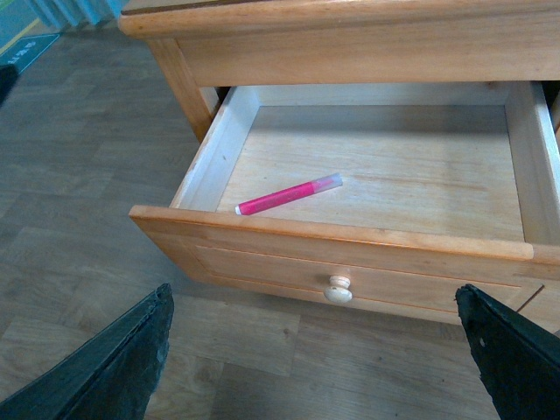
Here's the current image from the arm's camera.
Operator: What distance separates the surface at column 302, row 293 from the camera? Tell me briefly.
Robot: The camera is separated from the surface at column 302, row 293 by 36.4 centimeters.
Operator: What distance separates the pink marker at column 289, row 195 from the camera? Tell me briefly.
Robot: The camera is separated from the pink marker at column 289, row 195 by 41.0 centimeters.
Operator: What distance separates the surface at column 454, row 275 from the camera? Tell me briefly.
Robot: The camera is separated from the surface at column 454, row 275 by 25.6 centimeters.
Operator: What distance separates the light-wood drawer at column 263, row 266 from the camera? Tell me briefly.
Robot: The camera is separated from the light-wood drawer at column 263, row 266 by 32.8 centimeters.
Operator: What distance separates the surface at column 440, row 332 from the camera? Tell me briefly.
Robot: The camera is separated from the surface at column 440, row 332 by 57.3 centimeters.
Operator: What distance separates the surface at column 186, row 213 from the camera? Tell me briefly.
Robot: The camera is separated from the surface at column 186, row 213 by 29.4 centimeters.
